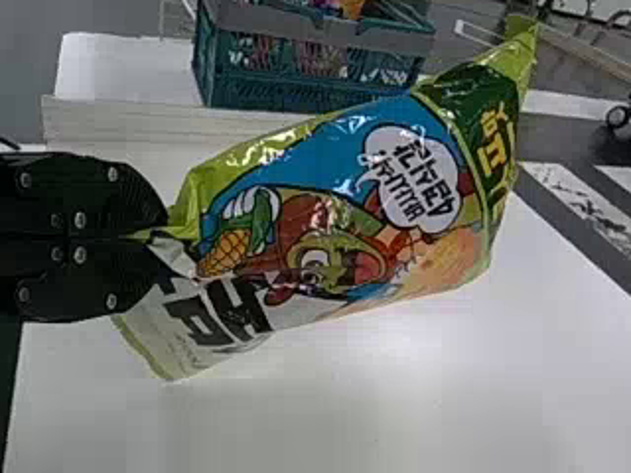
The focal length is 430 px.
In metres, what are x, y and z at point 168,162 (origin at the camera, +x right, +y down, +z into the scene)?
(-0.167, -0.084, 0.479)

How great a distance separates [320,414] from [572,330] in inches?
11.23

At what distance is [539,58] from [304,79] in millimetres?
6203

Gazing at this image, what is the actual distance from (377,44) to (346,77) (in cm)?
5.8

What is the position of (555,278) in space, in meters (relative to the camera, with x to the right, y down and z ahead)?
(0.267, 0.047, 0.488)

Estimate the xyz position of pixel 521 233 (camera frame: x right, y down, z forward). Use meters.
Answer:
(0.258, -0.004, 0.546)

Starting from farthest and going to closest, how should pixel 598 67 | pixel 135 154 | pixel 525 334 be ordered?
pixel 598 67, pixel 135 154, pixel 525 334

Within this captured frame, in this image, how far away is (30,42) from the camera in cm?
262.1

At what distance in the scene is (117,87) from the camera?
25.20 inches

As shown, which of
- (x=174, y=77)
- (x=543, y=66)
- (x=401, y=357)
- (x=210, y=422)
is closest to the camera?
(x=210, y=422)

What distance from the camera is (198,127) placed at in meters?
0.515

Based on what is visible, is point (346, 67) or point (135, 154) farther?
point (346, 67)

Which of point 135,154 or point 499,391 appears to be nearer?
point 499,391

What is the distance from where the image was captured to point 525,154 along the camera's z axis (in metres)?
2.863

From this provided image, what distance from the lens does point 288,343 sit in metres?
0.329

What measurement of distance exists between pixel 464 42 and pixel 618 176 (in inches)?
117.12

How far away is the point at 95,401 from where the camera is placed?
25.7 cm

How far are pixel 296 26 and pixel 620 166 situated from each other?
3477 millimetres

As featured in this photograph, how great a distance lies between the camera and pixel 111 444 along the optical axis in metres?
0.243

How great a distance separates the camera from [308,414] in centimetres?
28.9

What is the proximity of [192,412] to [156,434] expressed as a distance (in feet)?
0.080

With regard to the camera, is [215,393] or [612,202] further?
[612,202]

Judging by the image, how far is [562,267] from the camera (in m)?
0.510
